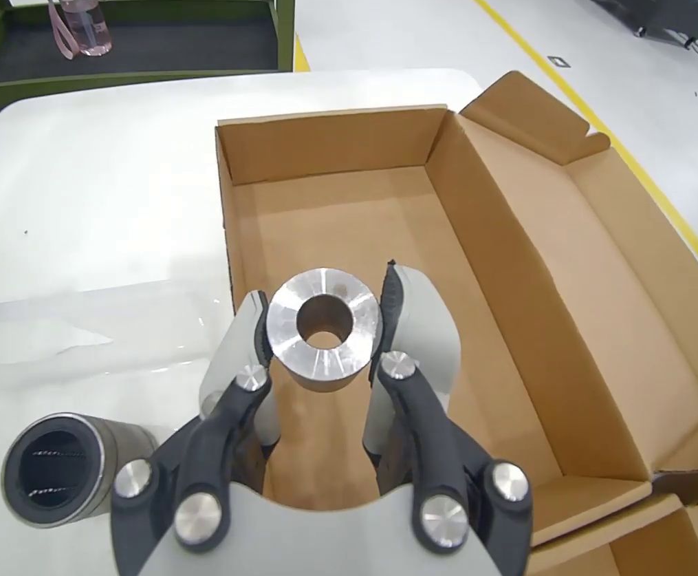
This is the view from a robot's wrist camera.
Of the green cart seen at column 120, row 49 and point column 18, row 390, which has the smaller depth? Between the green cart seen at column 120, row 49 and point column 18, row 390, the one more in the foreground is point column 18, row 390.
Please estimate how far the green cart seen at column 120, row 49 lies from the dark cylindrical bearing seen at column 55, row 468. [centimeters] Straight-line distance, the green cart seen at column 120, row 49 to the dark cylindrical bearing seen at column 55, row 468: 90.4 cm.
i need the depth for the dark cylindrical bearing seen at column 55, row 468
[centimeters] The dark cylindrical bearing seen at column 55, row 468 lies at roughly 15.3 cm from the camera.
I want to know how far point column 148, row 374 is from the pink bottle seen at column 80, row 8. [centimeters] A straight line from point column 148, row 374 to the pink bottle seen at column 80, row 8 would be 85.0 cm long.
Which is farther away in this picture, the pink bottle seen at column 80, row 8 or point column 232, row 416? Comparing point column 232, row 416 and the pink bottle seen at column 80, row 8, the more distant object is the pink bottle seen at column 80, row 8.
